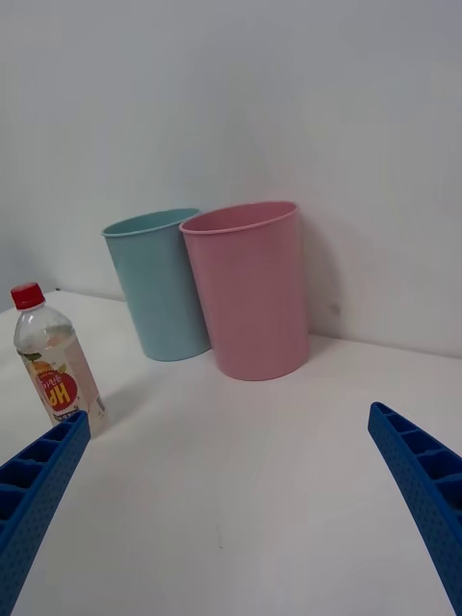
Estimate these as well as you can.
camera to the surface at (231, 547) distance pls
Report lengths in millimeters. 326
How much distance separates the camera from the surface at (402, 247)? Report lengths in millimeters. 495
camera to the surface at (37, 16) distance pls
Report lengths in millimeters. 703
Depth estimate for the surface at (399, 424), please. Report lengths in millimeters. 127
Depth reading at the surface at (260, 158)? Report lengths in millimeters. 559
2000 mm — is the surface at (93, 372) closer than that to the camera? yes
